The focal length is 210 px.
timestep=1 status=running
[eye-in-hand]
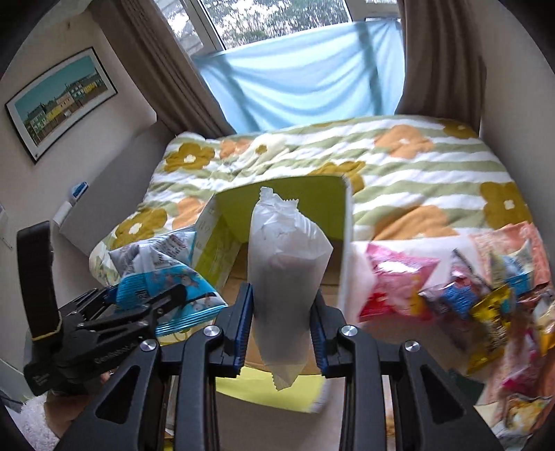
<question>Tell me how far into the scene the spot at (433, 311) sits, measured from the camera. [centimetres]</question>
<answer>20.3cm or so.</answer>
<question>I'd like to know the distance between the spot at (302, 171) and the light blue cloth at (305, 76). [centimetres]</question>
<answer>Straight line: 76.1cm.</answer>
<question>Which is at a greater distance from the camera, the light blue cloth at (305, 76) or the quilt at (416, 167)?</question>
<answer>That's the light blue cloth.</answer>
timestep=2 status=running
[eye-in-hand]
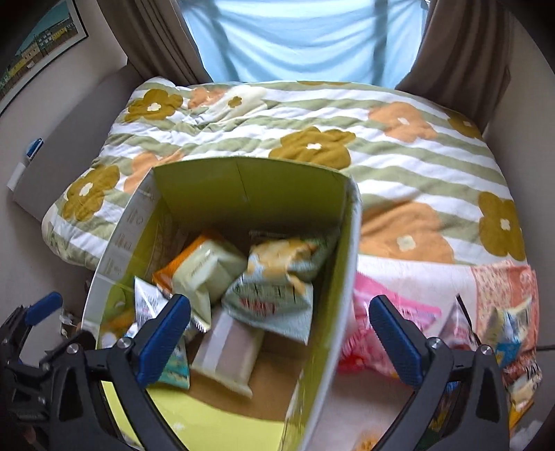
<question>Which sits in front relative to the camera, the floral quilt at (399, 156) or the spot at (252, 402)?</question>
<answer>It looks like the spot at (252, 402) is nearer.</answer>
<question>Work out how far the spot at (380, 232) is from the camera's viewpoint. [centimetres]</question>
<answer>Approximately 47.7cm.</answer>
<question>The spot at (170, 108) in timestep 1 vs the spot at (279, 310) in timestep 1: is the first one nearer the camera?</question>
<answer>No</answer>
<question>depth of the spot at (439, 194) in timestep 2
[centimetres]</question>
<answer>48.8cm or so.</answer>
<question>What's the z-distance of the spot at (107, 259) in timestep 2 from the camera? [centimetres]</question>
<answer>The spot at (107, 259) in timestep 2 sits about 19.3cm away.</answer>
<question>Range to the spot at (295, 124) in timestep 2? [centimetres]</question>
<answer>70.5cm, roughly.</answer>
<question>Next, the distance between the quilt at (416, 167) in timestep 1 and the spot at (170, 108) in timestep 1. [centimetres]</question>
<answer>That's roughly 152.4cm.</answer>
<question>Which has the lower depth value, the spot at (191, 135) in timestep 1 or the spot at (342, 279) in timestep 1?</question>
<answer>I'd say the spot at (342, 279) in timestep 1.</answer>
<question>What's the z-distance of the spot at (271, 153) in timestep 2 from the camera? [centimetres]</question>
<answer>I'd estimate 63.4cm.</answer>
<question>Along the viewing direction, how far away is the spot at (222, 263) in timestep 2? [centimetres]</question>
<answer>That's 23.6cm.</answer>
